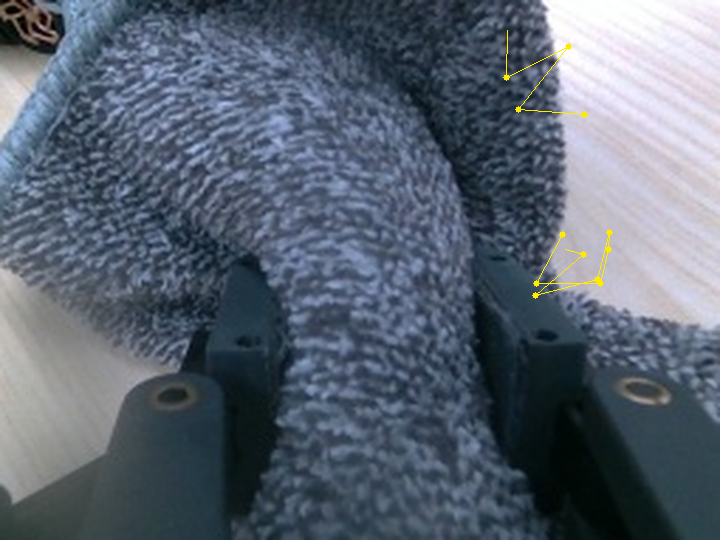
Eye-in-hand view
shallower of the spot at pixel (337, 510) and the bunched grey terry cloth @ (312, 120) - the spot at pixel (337, 510)
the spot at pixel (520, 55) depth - 90 mm
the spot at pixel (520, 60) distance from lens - 90 mm
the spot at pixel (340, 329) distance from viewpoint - 74 mm
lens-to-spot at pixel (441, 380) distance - 75 mm
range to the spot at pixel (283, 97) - 85 mm
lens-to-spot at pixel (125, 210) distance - 90 mm
